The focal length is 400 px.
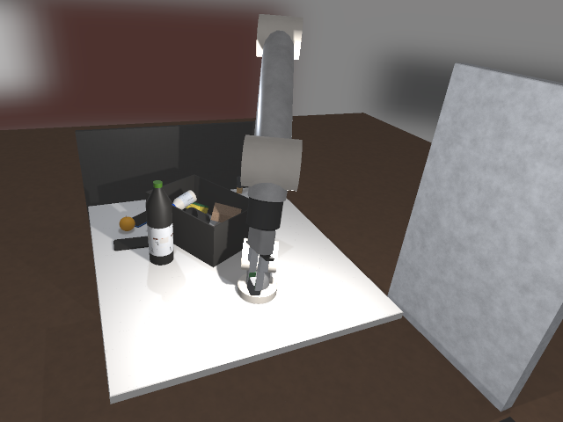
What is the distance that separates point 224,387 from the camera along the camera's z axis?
80.19 inches

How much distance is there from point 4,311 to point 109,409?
1021 mm

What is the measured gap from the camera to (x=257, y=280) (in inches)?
32.38

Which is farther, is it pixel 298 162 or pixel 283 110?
pixel 283 110

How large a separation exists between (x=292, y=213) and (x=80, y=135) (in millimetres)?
1045

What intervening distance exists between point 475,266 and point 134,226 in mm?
1698

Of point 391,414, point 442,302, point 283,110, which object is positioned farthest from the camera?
point 442,302

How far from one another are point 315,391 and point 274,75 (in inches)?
68.16

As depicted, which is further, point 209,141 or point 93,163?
point 209,141

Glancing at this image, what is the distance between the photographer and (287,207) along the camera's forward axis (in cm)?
190.5

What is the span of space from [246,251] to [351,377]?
1.323m

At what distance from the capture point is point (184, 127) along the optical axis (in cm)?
198.9

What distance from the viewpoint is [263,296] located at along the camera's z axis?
50.43 inches

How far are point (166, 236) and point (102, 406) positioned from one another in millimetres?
1081

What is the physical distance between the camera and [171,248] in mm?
1414

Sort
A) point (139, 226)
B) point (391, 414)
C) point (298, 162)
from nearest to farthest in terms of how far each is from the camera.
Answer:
1. point (298, 162)
2. point (139, 226)
3. point (391, 414)

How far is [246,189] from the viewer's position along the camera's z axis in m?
2.041

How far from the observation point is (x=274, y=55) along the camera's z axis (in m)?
0.927

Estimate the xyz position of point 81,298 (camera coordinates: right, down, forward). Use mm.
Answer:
(-1282, 561, 2478)

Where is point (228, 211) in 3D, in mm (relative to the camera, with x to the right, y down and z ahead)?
(-207, 2, 1539)

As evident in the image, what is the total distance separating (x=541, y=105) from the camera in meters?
1.726

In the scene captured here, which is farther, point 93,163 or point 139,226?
point 93,163

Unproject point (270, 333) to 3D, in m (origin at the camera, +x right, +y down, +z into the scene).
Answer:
(-0.033, 0.366, 1.187)
